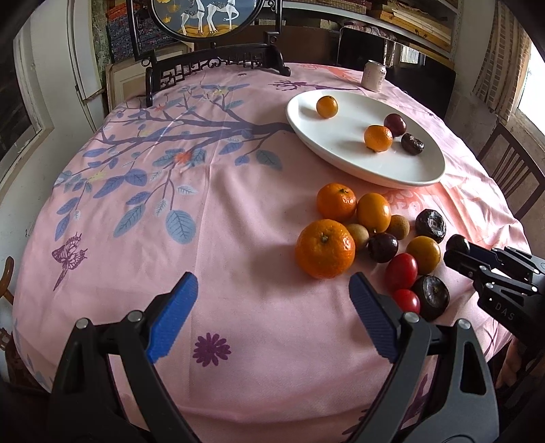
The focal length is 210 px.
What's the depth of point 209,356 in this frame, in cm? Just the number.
11.5
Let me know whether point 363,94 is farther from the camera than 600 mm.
no
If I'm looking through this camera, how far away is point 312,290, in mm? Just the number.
152
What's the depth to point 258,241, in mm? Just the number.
176
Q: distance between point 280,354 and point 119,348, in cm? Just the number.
10.5
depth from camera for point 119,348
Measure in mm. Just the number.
47
